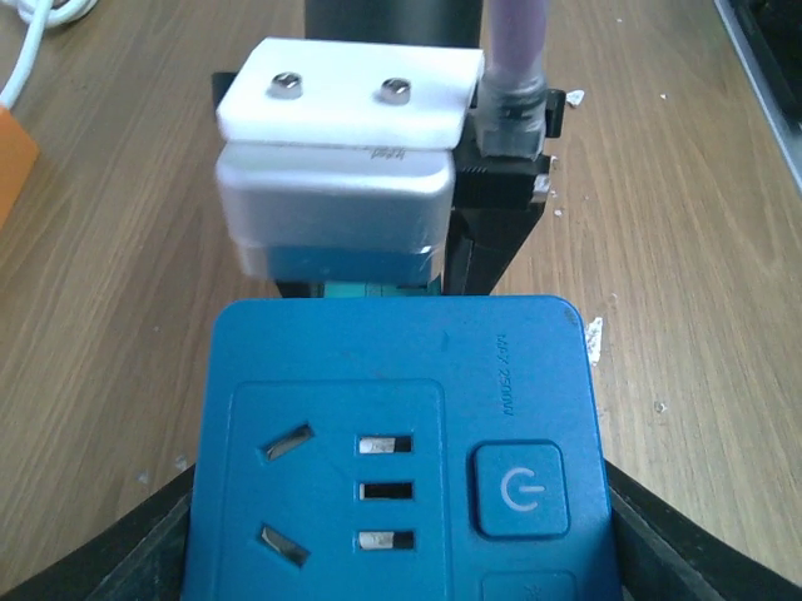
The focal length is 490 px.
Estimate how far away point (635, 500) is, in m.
0.070
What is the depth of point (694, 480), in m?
0.198
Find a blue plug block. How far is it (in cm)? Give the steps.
Position in the image: (399, 447)
Endpoints: (199, 448), (599, 448)
Size in pixels = 599 − 199 = 400 px
Physical size ≈ 6.0 cm
Depth = focal length × physical size ÷ size in pixels = 490 × 6.0 ÷ 400 = 7.3 cm
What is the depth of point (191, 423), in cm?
20.3
